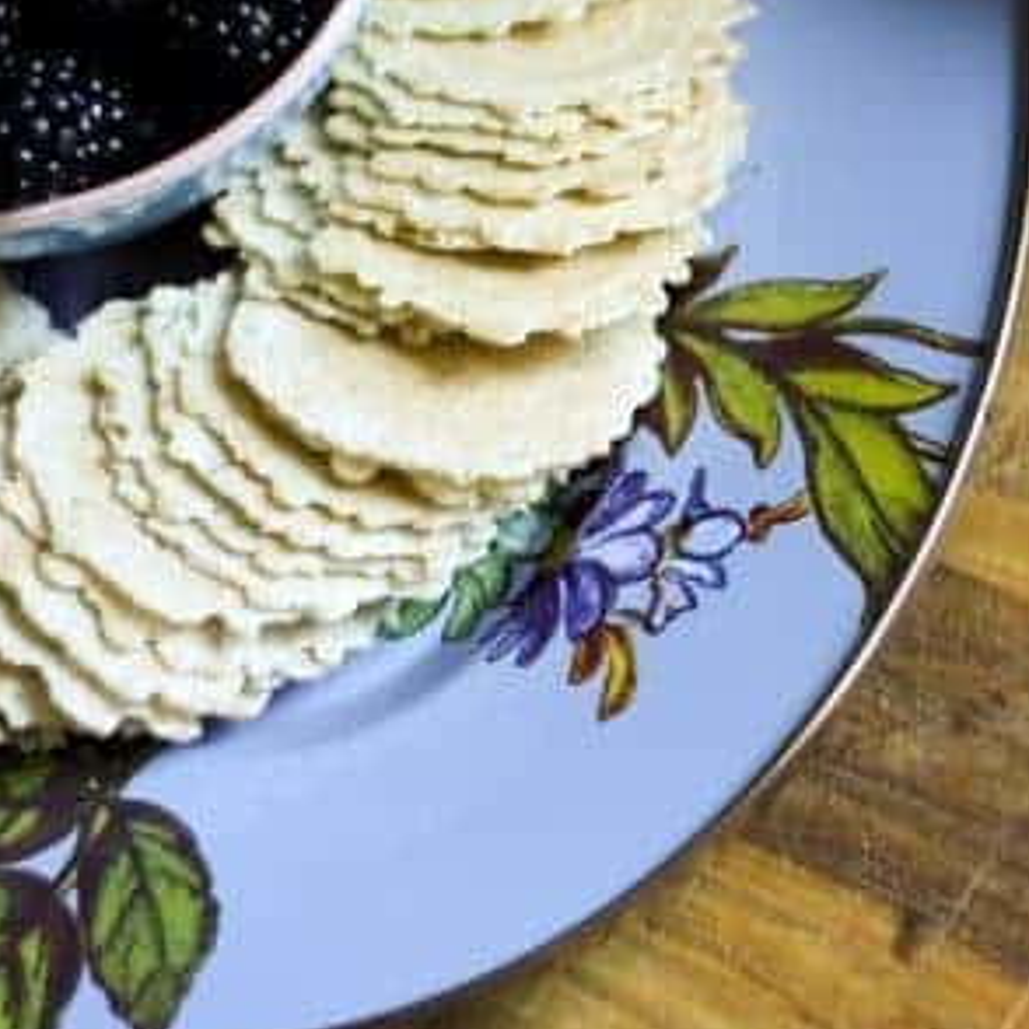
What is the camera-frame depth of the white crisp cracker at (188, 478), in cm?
49.8
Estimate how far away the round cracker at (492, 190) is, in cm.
51.1
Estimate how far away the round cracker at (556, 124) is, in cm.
51.6
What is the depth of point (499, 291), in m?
0.508
